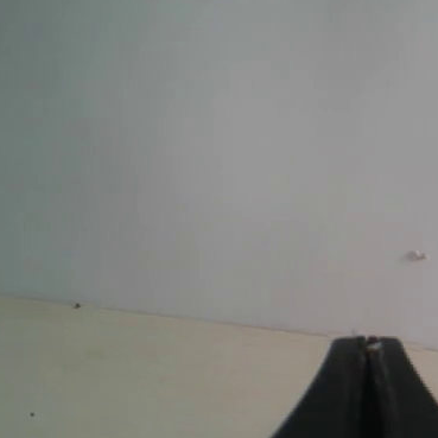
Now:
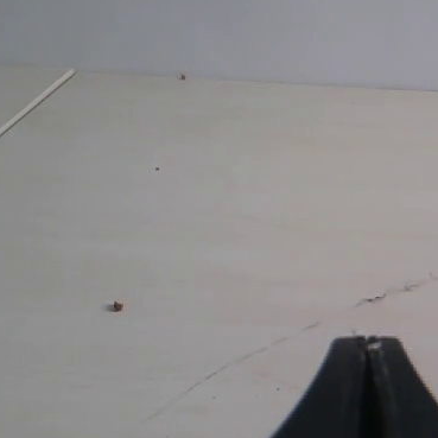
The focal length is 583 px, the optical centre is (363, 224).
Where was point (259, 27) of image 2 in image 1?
[164, 268]
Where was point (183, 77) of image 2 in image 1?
[78, 306]
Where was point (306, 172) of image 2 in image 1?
[188, 424]
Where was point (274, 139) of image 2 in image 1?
[161, 383]
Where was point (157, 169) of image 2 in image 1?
[31, 415]
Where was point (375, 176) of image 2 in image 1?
[257, 431]
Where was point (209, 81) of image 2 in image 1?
[105, 311]
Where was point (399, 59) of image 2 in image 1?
[293, 305]
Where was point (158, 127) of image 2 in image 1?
[41, 363]
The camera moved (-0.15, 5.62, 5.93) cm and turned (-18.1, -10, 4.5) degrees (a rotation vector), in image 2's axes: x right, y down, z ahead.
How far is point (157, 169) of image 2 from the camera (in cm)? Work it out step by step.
Same point in image 1: (31, 415)
Lens distortion: too large to triangulate
Depth by eye ≈ 50.4 cm
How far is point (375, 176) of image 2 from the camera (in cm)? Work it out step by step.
Same point in image 1: (257, 431)
Lens distortion: small
With the camera's turn undone = (257, 431) rotated by (18.1, 10, -4.5) degrees = (372, 240)
Parallax in y = 240 - 176 = 64 px
Pixels from centre = 240 - 224 = 16 px
Depth = (focal length * move down - pixels from centre * move ahead) / parallax = (583 * 5.62 - 16 * 5.93) / 64 = (3276.46 - 94.88) / 64 = 3181.58 / 64 = 49.7 cm
